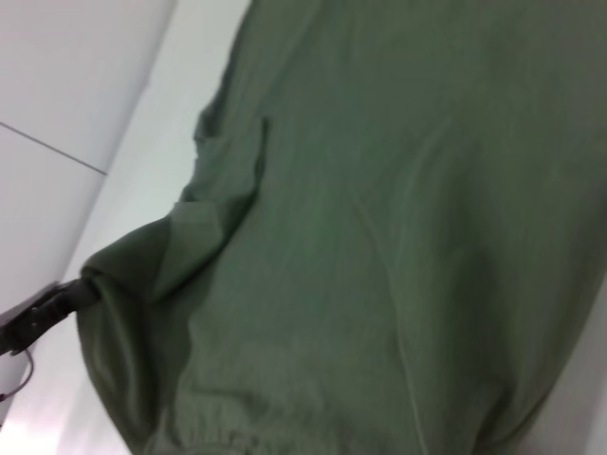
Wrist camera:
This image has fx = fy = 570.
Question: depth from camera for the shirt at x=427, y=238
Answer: Its depth is about 30.7 cm.

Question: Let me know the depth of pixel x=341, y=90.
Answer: Pixel x=341, y=90 sits about 43.9 cm away.

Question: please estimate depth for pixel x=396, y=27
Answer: The depth is 41.1 cm.

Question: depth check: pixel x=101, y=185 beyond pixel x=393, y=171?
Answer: Yes.

